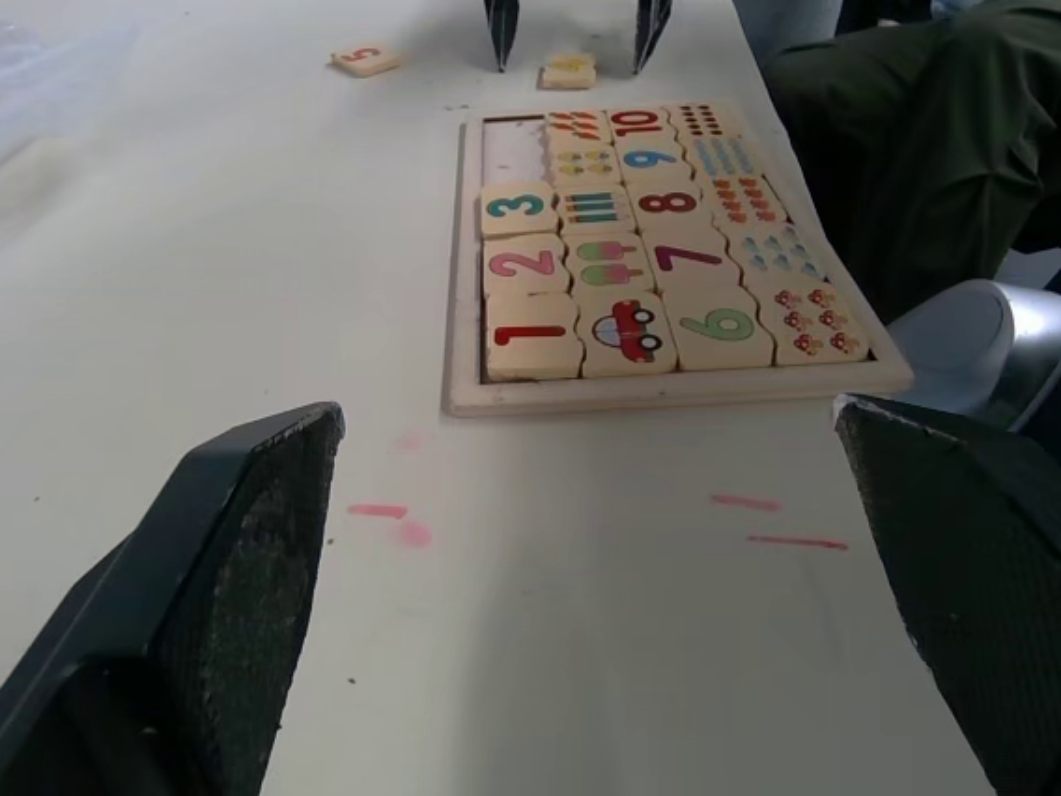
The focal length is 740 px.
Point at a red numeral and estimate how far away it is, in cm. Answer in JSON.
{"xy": [507, 333], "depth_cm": 22.2}
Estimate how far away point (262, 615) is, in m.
0.072
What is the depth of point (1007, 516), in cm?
6.8
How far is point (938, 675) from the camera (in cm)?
7.9
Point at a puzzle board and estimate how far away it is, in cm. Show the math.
Location: (643, 268)
Opposite edges: (452, 268), (829, 245)
Size in the image = √((829 - 452)² + (268 - 245)²) = 378 px
Actual size ≈ 13.1 cm
Depth = focal length · actual size / size in the image = 740 · 13.1 / 378 = 25.6 cm
